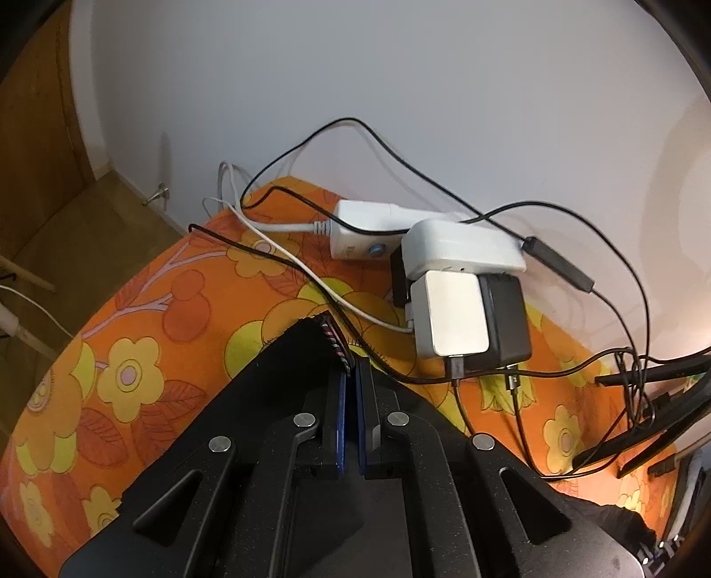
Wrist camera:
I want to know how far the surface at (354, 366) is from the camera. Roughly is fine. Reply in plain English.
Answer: Maybe 0.11 m.
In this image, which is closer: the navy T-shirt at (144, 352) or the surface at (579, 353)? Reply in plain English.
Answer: This image doesn't seem to have a navy T-shirt in it.
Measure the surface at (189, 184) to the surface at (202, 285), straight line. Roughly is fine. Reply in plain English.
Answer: About 0.41 m apart.
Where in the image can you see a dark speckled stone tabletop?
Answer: I don't see the dark speckled stone tabletop anywhere in the frame.
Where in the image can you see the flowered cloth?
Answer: (146, 320)
